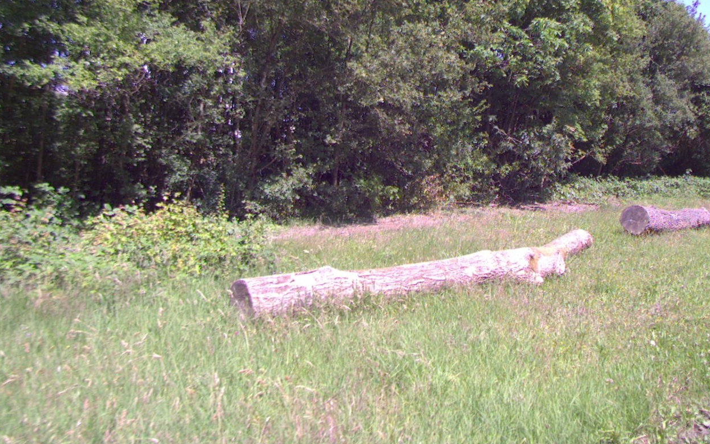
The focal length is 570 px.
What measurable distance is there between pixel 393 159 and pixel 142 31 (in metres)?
5.80

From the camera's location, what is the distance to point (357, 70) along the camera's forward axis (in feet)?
29.7

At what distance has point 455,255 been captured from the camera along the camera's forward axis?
7539 mm

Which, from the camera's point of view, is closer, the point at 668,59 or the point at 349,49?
the point at 349,49

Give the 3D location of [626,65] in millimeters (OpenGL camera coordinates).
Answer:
(9280, 5124, -18700)

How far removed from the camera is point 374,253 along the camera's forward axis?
7.58 metres

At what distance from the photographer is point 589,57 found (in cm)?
1455

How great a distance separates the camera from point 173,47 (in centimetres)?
893

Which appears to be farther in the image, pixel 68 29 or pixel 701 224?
pixel 701 224

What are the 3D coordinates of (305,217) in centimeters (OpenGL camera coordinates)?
(-98, 9, -1125)

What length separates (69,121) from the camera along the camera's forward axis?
1175 cm

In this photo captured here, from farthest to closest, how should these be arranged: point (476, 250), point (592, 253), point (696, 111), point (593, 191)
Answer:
point (696, 111)
point (593, 191)
point (592, 253)
point (476, 250)

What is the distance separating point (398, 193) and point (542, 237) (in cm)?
508

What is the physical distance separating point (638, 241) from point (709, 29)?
17.2 m

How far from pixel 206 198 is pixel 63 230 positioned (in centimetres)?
296

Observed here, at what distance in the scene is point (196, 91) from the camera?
490 inches

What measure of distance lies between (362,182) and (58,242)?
5685mm

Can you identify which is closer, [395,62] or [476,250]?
[476,250]

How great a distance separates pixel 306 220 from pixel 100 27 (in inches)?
199

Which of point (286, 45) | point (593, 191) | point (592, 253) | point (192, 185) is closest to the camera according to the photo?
point (592, 253)

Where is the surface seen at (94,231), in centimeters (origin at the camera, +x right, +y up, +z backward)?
(-329, -11, -731)

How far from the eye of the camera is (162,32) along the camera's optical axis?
9.82 m

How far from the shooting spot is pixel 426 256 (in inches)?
298
